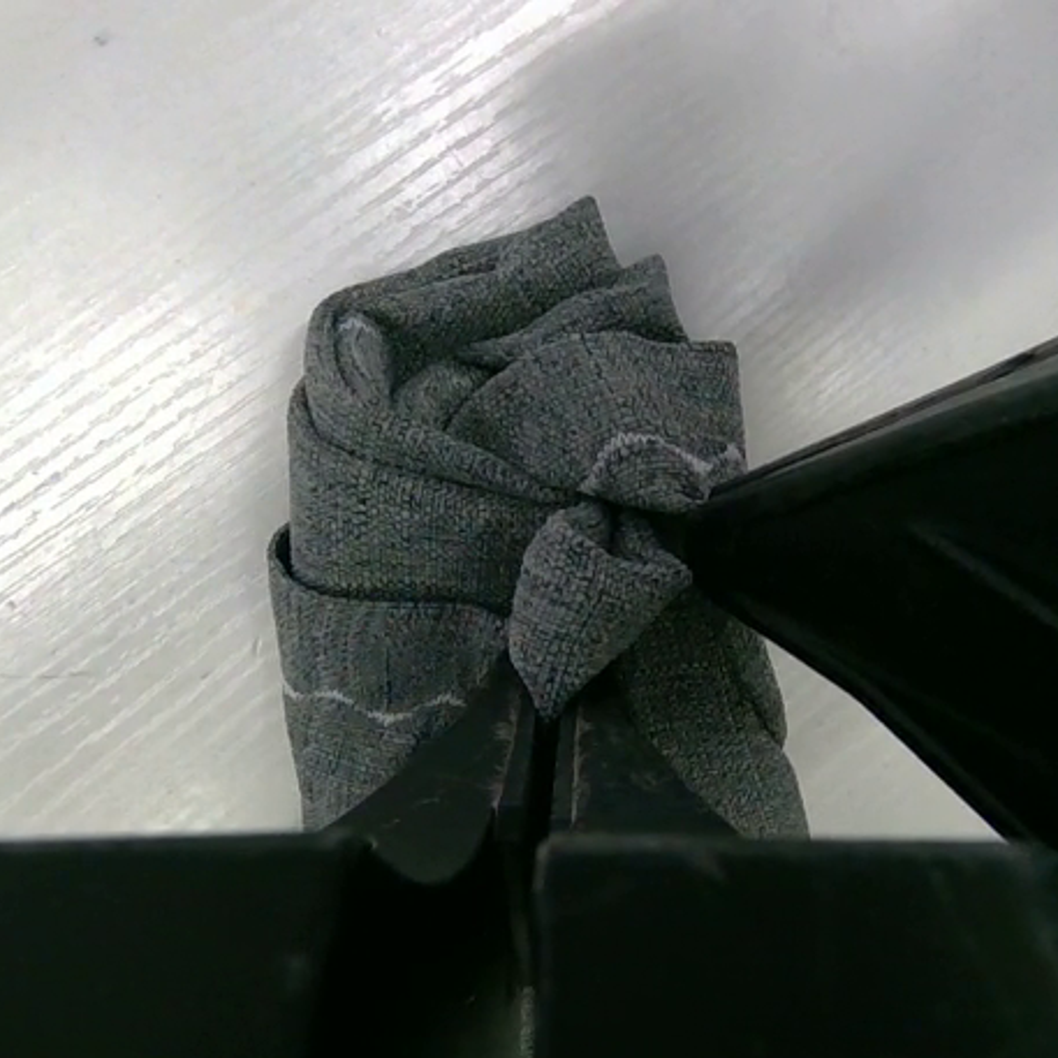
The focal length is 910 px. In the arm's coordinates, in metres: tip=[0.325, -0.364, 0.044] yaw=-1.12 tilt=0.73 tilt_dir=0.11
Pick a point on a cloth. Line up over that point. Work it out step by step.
Cloth: pixel (508, 406)
Spot straight below the gripper: (522, 622)
Gap right in the image ≈ -0.008 m
Gap up in the image ≈ 0.043 m
Image right, in the arm's axes = (cos(yaw), sin(yaw)) = (cos(-1.12), sin(-1.12)) = (0.436, -0.900)
Image up, in the arm's axes = (-sin(yaw), cos(yaw)) = (0.900, 0.436)
Move = gap right × image right + gap up × image up = -0.008 × (0.436, -0.900) + 0.043 × (0.900, 0.436) = (0.035, 0.026) m
Target = tip + move = (0.325, -0.364) + (0.035, 0.026) = (0.360, -0.338) m
Length of the move = √(0.035² + 0.026²) = 0.044 m
Lined up before moving (within 0.02 m)? 0.044 ≥ 0.02, so no
